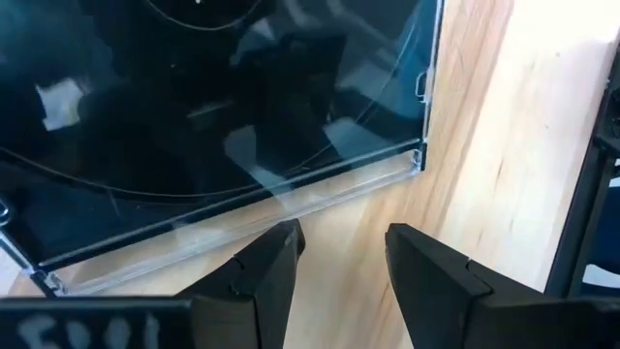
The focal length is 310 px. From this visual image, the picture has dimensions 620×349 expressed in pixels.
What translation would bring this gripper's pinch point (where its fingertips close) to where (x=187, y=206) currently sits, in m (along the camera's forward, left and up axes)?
(0.004, 0.056, 0.009)

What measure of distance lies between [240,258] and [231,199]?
0.048 metres

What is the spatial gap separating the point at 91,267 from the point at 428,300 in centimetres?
11.3

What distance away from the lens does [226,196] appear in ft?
0.388

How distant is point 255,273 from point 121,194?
6.5 cm

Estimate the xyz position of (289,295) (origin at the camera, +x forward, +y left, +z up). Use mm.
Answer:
(92, 7, -34)

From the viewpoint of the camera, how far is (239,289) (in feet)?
0.198

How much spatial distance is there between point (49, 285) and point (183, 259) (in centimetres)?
4.1

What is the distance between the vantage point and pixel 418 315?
0.259 feet

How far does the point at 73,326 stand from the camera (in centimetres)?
3.5

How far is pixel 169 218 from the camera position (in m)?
0.112

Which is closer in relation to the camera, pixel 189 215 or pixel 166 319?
pixel 166 319

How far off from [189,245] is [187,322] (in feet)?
0.286

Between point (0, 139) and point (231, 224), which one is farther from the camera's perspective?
point (231, 224)

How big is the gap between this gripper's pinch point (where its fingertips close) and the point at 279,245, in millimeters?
34

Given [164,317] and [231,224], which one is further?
[231,224]

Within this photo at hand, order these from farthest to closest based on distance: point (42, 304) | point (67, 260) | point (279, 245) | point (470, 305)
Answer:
point (67, 260)
point (279, 245)
point (470, 305)
point (42, 304)

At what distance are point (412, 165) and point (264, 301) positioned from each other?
102 mm

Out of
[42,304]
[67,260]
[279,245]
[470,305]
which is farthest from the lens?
[67,260]

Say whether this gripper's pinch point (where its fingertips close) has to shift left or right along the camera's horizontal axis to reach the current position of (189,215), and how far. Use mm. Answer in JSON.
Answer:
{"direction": "left", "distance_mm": 55}

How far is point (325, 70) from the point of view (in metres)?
0.100

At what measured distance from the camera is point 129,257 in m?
0.112

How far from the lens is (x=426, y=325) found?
75 mm

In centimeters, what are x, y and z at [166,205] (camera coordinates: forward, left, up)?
(11.1, 5.2, -1.0)

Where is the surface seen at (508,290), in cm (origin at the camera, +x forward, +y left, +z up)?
(6.1, -3.8, -2.2)

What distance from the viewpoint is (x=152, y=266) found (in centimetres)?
11.2
